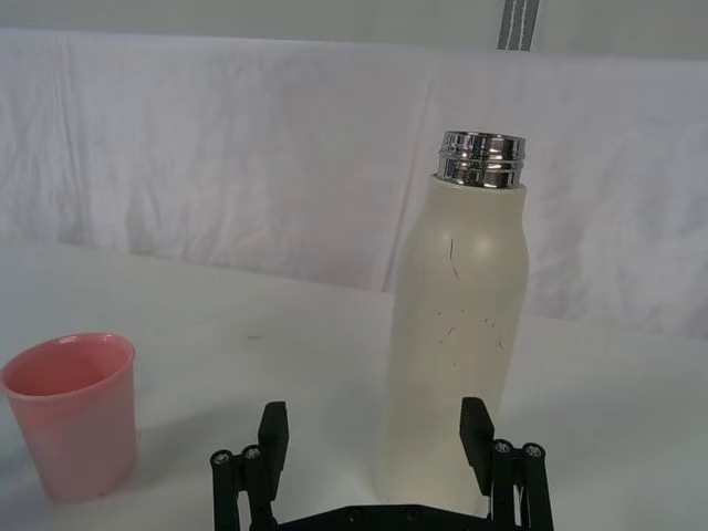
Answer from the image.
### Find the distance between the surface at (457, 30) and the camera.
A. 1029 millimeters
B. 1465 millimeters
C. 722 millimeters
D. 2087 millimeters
C

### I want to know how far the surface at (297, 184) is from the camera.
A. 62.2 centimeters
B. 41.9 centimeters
A

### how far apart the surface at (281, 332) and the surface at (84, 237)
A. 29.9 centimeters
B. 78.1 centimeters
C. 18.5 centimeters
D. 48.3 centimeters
D

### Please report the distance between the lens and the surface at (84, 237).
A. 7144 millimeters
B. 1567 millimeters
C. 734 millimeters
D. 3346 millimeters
C

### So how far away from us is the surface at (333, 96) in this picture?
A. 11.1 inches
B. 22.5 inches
B

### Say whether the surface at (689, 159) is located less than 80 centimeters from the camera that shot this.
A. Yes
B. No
A

